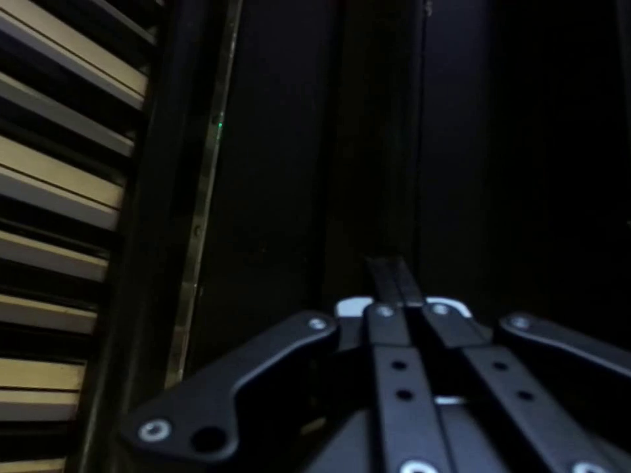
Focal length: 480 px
The camera's distance to the dark strip at pixel (271, 165) comes out to 23.2 cm.
The scene depth at the point at (257, 130) is 23.7 cm.
Seen from the camera, the point at (264, 197) lies at a depth of 22.7 cm.
